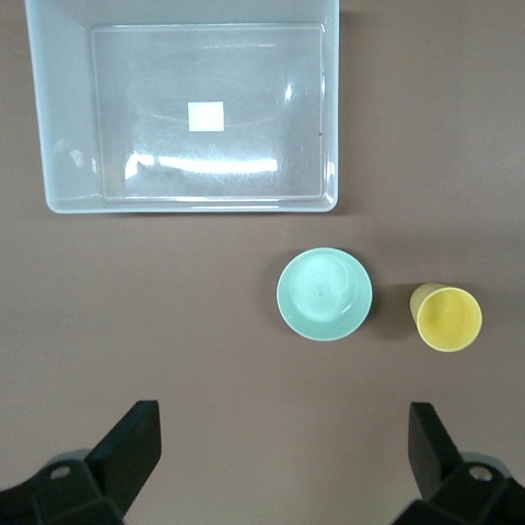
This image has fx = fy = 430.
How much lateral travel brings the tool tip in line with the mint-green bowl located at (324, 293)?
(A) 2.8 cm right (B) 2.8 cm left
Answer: A
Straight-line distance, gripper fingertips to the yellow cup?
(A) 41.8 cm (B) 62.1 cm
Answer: A
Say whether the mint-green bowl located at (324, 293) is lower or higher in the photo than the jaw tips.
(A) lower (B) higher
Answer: B
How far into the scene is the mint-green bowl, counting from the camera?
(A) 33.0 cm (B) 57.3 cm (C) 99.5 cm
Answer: B
